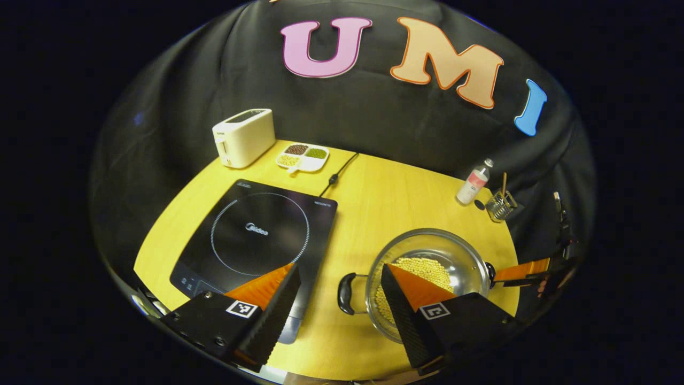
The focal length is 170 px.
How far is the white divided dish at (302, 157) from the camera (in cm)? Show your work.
Actual size ~ 17.3 cm
Edge pixels: (275, 159), (328, 155)
Apparent size = sqrt((328 - 275)**2 + (159 - 155)**2) = 53 px
Distance = focal length * actual size / apparent size = 170 * 17.3 / 53 = 55.5 cm
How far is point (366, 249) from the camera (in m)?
0.331
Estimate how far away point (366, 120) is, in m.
0.501
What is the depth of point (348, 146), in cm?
59.0
